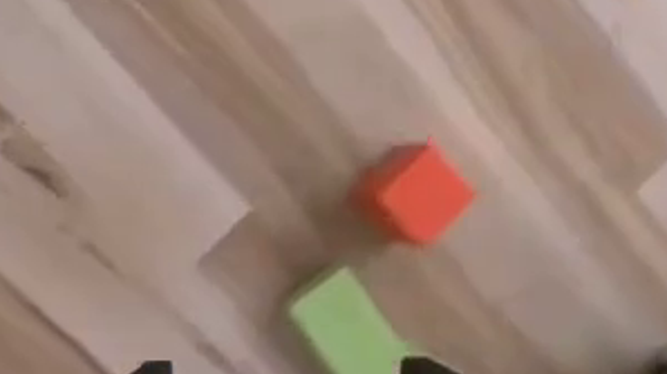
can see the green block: YES
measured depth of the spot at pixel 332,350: 294 millimeters
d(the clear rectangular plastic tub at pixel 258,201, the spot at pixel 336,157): Clear rectangular plastic tub not found
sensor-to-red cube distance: 286 millimeters
